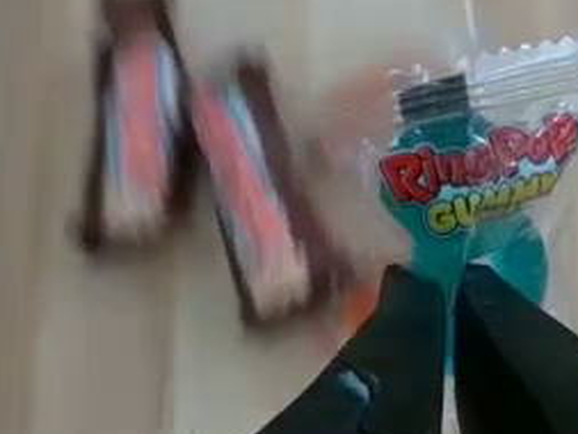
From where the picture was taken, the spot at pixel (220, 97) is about 0.232 m away.
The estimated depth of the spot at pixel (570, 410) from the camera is 0.064 m.
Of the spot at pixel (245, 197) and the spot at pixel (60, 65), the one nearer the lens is the spot at pixel (245, 197).
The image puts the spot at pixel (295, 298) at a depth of 0.213 m.
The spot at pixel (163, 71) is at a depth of 0.244 m.
